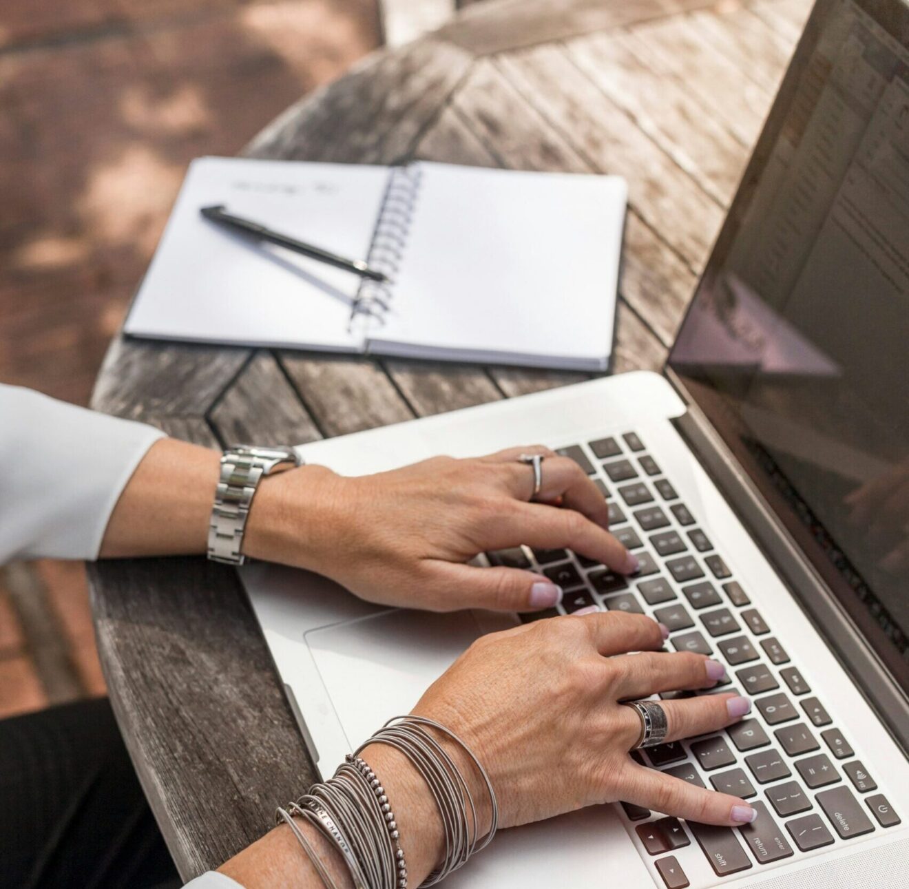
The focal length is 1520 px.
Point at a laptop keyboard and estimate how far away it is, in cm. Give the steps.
Position in the image: (753, 657)
Edge pixels: (585, 443), (807, 850)
Size in the image = √((807 - 585)² + (850 - 443)²) = 464 px
Physical size ≈ 22.9 cm
Distance = focal length × physical size / size in the image = 1520 × 22.9 / 464 = 75.0 cm
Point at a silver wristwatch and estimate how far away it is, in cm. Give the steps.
Position in the image: (241, 496)
Edge pixels: (212, 560), (263, 447)
Size in the image = √((263 - 212)² + (560 - 447)²) = 124 px
Physical size ≈ 6.6 cm
Distance = focal length × physical size / size in the image = 1520 × 6.6 / 124 = 80.9 cm
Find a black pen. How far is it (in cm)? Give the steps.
Position in the image: (290, 244)
Edge pixels: (201, 209), (386, 280)
Size in the image = √((386 - 201)² + (280 - 209)²) = 198 px
Physical size ≈ 12.2 cm
Distance = focal length × physical size / size in the image = 1520 × 12.2 / 198 = 93.7 cm
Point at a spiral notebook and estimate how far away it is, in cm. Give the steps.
Position in the image: (412, 233)
Edge pixels: (153, 259), (615, 266)
Size in the image = √((615 - 153)² + (266 - 259)²) = 462 px
Physical size ≈ 28.4 cm
Distance = focal length × physical size / size in the image = 1520 × 28.4 / 462 = 93.4 cm
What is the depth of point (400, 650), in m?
0.766
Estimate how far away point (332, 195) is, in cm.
97.1
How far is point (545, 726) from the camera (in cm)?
71.7
